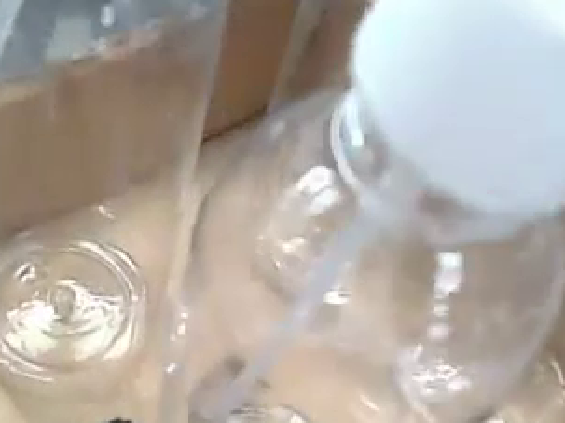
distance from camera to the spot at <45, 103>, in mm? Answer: About 113 millimetres.
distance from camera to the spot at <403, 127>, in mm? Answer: About 86 millimetres.
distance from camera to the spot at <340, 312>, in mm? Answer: About 101 millimetres.
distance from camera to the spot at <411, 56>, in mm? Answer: About 83 millimetres.
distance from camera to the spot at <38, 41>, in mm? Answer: About 107 millimetres.
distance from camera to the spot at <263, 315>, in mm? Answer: About 104 millimetres.
